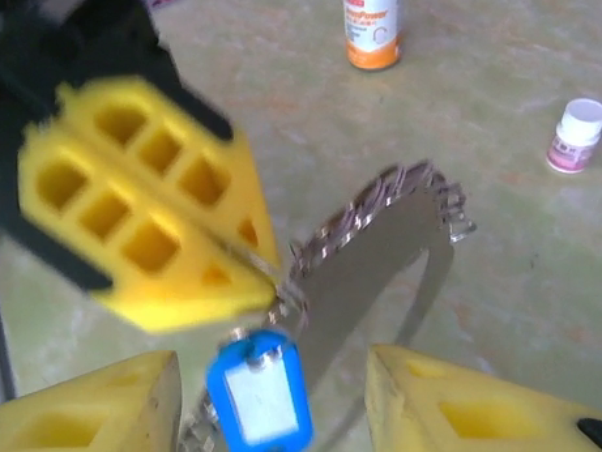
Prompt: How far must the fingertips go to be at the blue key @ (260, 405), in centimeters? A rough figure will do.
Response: about 3 cm

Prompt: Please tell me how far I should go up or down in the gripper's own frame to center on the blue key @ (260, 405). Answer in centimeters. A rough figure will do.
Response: down 3 cm

